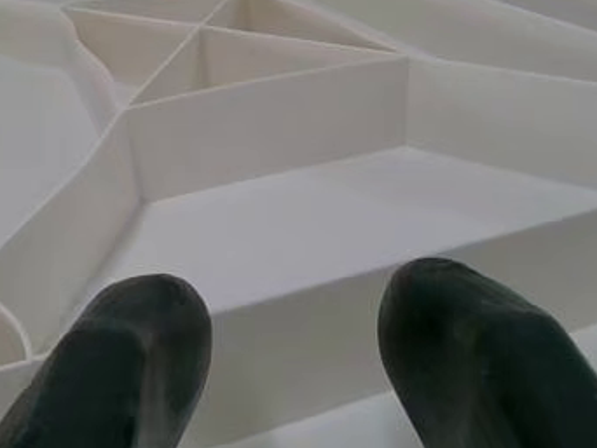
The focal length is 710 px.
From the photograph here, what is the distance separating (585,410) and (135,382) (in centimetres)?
4.2

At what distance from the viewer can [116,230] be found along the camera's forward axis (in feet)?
0.670

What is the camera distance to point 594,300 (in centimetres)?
16.1

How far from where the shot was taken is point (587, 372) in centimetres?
7.0

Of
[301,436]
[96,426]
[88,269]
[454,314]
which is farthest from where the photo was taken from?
[88,269]

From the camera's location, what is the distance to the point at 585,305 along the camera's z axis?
16.0 cm

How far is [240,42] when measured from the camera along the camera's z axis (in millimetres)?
282

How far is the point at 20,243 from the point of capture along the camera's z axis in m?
0.154

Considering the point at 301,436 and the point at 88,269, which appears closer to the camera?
the point at 301,436

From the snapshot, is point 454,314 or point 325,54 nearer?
point 454,314

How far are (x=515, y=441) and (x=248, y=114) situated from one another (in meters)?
0.186

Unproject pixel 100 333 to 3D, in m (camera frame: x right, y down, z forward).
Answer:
(-0.021, 0.012, 0.072)

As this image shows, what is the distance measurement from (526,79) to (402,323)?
0.162 metres

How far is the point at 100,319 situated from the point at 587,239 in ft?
0.396

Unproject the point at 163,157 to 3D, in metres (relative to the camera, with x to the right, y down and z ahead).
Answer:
(-0.045, -0.022, 0.226)

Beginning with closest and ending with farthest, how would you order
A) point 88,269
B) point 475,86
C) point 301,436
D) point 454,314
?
point 454,314, point 301,436, point 88,269, point 475,86

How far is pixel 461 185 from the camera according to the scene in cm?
23.1

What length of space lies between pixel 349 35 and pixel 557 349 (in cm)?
26.3

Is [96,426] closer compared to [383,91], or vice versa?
[96,426]

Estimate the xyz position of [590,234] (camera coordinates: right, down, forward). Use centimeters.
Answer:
(6.5, 0.2, 16.0)

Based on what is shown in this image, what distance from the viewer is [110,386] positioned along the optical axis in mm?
65

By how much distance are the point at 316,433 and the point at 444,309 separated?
0.214 ft

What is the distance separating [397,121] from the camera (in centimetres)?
25.6
